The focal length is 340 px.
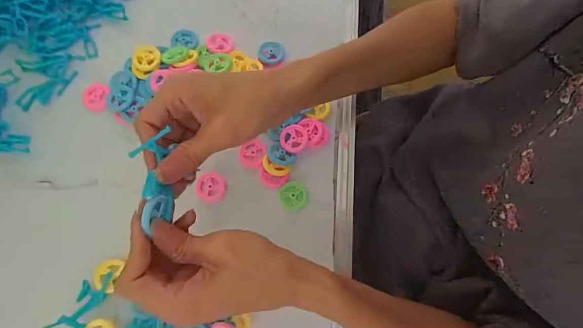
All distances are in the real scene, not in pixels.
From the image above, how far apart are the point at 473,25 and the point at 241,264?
0.958 ft

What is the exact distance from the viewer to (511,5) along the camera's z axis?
0.296m

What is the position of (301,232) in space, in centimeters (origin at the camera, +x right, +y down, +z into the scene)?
(1.0, 6.9, 34.5)

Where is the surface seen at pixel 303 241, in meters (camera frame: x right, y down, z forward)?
(0.012, 0.077, 0.342)

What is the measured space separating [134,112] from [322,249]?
240 mm

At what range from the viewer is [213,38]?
0.388 metres

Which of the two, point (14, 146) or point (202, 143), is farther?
point (14, 146)

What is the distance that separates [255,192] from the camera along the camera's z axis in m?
0.353

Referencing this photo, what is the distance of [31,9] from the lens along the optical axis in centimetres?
37.2

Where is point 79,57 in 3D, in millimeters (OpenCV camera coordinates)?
(-237, -119, 383)

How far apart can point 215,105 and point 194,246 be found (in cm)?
9.6

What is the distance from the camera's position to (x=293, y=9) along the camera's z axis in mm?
419

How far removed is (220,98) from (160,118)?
0.046 m

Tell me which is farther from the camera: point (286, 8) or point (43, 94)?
point (286, 8)

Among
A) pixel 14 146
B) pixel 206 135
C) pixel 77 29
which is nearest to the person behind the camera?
pixel 206 135

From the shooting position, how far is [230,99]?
0.786 ft

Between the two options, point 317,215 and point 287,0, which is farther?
point 287,0

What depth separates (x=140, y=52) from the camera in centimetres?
36.9

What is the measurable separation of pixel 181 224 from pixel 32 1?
1.072ft

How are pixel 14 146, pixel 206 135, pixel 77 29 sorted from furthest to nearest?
pixel 77 29 > pixel 14 146 > pixel 206 135

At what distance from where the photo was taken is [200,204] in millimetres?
338

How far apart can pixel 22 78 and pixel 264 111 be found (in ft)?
0.958

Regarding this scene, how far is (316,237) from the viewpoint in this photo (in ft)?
1.128
